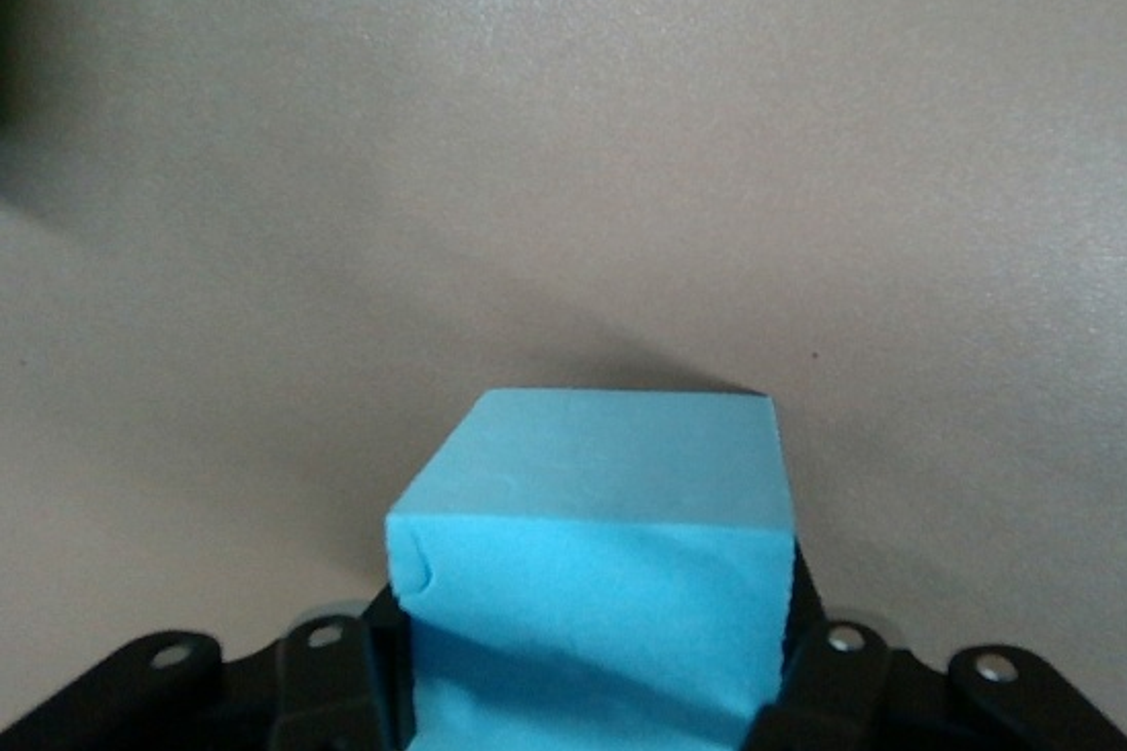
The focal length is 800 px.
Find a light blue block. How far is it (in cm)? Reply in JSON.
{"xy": [590, 544], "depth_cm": 11.5}
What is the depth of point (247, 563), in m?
0.191
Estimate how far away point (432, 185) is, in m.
0.170
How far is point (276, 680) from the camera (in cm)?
11.0
